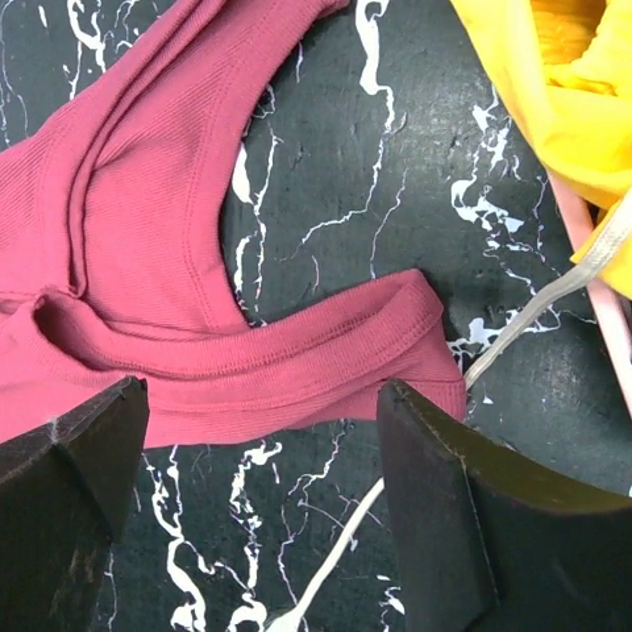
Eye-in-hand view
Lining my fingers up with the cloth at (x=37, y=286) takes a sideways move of 13 cm left.
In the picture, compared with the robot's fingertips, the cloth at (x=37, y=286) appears higher.
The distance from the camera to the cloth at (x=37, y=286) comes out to 31 cm.
